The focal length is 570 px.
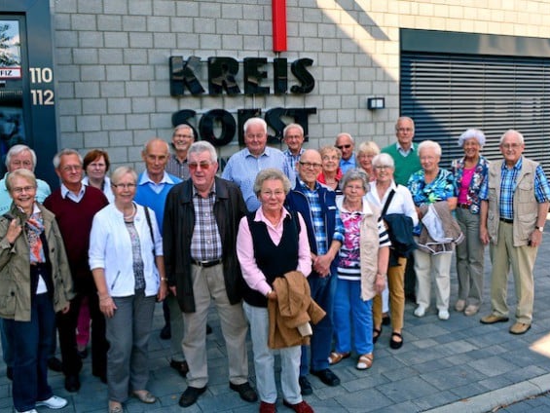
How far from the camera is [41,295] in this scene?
399cm

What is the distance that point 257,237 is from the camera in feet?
13.2

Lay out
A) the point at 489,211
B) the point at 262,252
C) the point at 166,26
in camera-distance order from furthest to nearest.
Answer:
the point at 166,26 > the point at 489,211 > the point at 262,252

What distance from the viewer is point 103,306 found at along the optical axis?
4.00 m

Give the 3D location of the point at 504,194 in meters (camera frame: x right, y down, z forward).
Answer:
(2.28, -0.12, 5.70)

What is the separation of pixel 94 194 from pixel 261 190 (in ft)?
4.74

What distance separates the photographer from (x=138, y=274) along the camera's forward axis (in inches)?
162

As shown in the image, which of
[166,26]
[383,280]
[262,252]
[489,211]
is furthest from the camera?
[166,26]

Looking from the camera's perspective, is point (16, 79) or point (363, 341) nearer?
point (363, 341)

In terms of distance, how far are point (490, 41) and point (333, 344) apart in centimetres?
774

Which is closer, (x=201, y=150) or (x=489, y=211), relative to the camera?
(x=201, y=150)

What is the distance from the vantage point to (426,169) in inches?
231

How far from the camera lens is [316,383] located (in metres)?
4.64

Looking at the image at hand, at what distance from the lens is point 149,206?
4.86m

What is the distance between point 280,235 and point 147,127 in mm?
4335

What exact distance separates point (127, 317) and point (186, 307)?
16.9 inches

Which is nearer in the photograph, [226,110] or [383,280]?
[383,280]

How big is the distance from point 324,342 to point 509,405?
1.47 m

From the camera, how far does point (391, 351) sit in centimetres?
529

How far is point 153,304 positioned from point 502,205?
3.58 metres

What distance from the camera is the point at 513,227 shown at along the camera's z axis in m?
5.66

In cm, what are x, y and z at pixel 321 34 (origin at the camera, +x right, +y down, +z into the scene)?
(73, -267, 891)

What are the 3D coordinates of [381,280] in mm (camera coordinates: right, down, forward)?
(894, 619, 4831)
